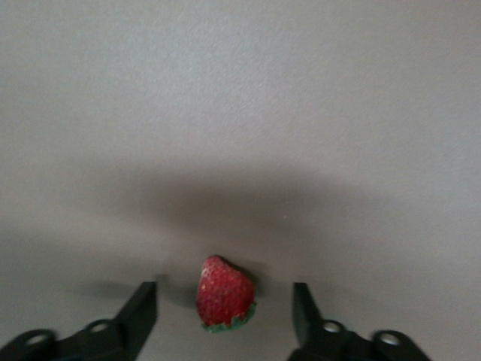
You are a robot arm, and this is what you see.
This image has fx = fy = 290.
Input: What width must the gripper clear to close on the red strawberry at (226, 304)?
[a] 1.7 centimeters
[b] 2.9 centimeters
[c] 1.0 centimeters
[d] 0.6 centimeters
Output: b
